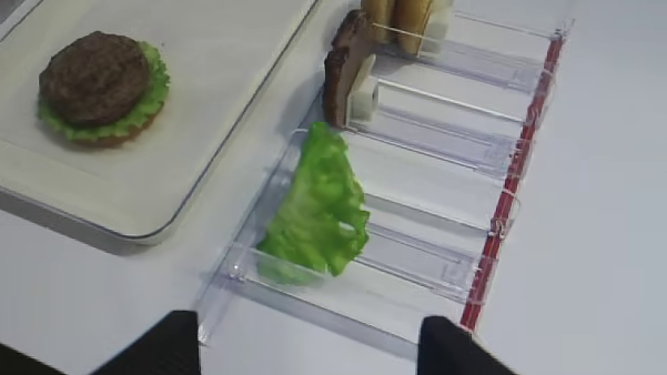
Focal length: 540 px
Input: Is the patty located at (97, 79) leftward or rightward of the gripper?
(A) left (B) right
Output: A
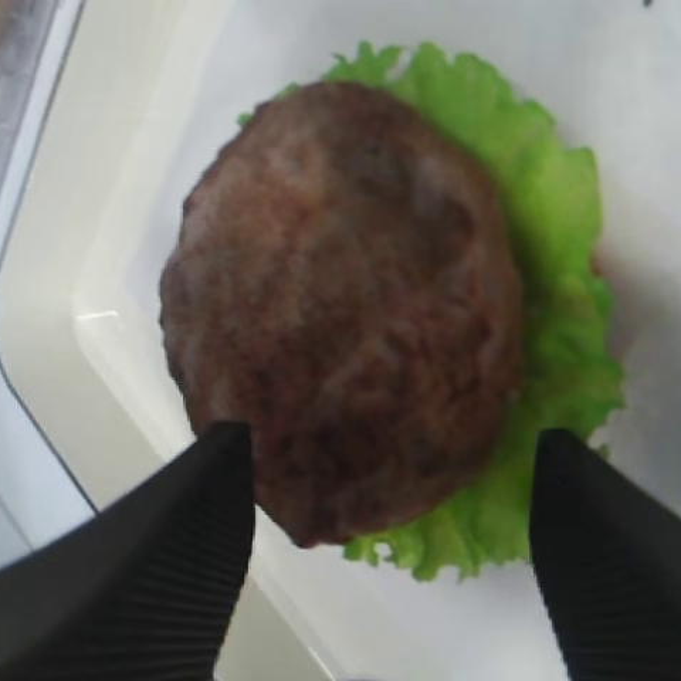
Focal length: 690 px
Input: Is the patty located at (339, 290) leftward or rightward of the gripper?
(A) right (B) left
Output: B
